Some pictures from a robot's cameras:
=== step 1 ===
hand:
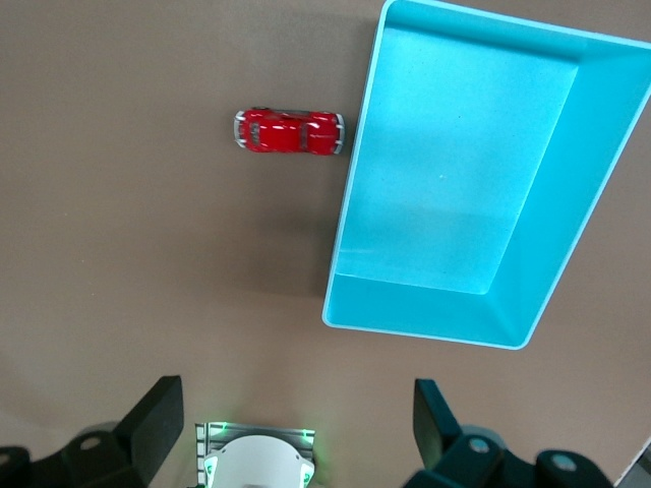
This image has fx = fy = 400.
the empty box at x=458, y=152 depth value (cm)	45
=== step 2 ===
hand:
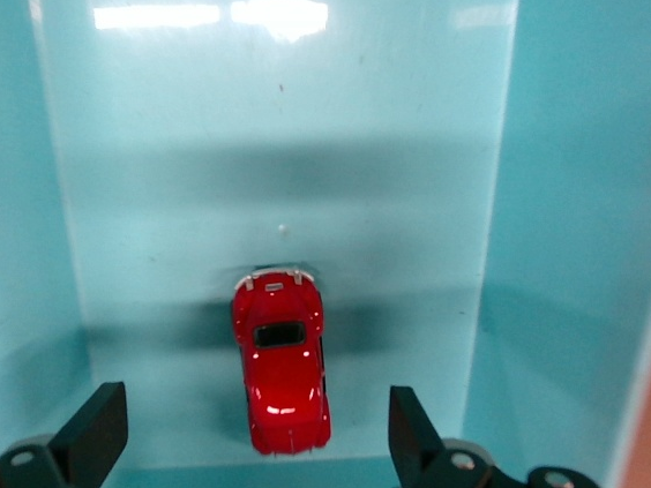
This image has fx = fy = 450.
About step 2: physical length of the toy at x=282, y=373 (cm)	9
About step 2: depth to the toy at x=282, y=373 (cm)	21
